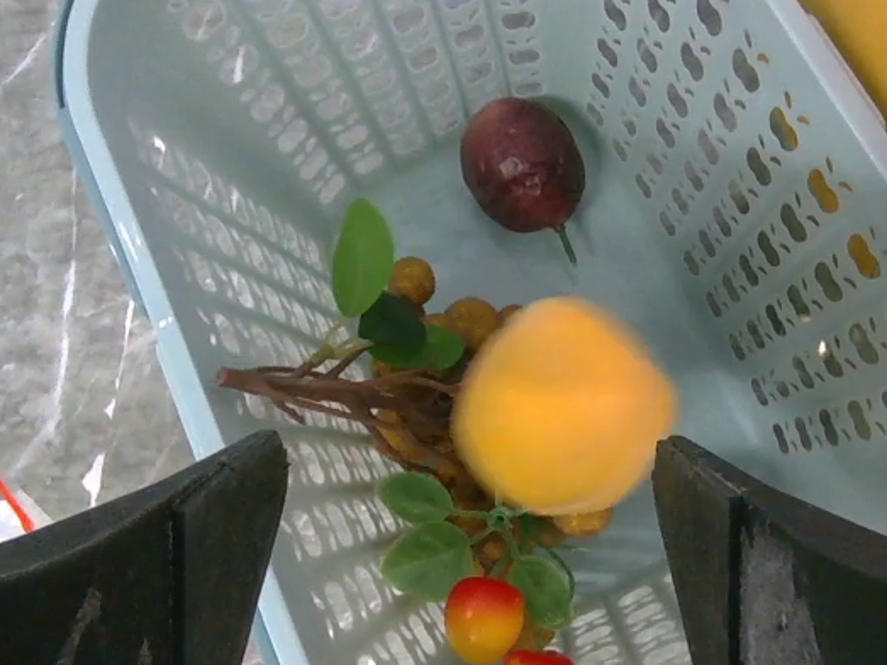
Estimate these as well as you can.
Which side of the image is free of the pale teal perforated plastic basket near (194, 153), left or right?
right
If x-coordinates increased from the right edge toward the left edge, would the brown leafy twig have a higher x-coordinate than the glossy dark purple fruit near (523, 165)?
yes
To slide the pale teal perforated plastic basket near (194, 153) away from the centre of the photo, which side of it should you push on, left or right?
right
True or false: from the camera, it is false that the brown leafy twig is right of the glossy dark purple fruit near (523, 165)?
true
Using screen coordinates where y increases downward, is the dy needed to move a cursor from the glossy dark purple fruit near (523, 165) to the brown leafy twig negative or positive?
positive
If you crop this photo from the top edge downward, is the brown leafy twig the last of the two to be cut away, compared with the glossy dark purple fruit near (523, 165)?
yes
